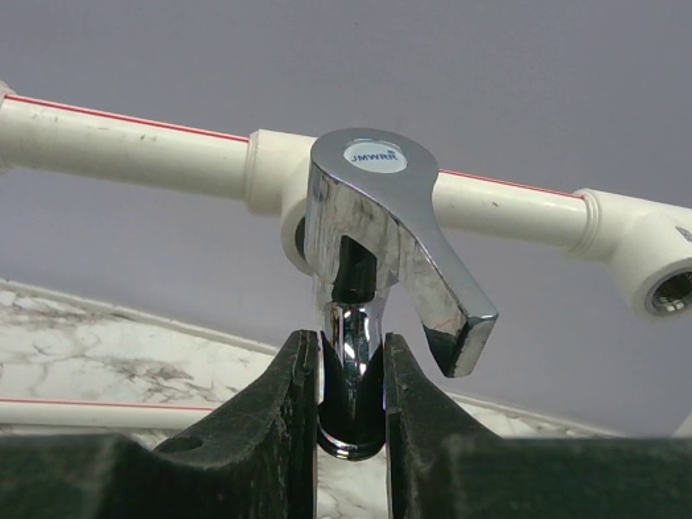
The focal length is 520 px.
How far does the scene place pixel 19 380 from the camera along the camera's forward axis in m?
0.56

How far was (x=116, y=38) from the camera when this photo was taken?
52.2 centimetres

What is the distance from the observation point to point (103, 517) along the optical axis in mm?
32

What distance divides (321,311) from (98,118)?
0.12 metres

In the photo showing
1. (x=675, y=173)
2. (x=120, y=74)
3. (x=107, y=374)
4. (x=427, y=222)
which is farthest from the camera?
(x=107, y=374)

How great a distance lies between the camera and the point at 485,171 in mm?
529

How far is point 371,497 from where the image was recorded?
519 mm

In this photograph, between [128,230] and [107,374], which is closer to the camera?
[107,374]

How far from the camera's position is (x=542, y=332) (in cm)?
61.8

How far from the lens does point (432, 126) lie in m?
0.51

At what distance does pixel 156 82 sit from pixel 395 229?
50.7 cm

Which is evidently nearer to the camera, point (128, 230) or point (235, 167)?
point (235, 167)

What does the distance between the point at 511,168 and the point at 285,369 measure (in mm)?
465

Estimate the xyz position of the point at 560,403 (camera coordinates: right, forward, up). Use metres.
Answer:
(0.288, 0.671, -0.193)

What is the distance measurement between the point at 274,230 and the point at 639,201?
0.43 meters

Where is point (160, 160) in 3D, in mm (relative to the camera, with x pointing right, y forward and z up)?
(-66, 189, 35)

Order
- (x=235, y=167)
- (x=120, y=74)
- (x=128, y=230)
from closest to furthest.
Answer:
1. (x=235, y=167)
2. (x=120, y=74)
3. (x=128, y=230)

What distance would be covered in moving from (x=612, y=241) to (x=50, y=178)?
608 mm

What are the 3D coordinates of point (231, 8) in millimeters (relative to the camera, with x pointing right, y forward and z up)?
(-105, 490, 231)

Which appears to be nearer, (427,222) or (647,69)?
(427,222)

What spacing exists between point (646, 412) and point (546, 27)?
516 millimetres

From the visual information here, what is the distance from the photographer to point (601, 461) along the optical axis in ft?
0.10

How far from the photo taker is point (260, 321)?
671 mm
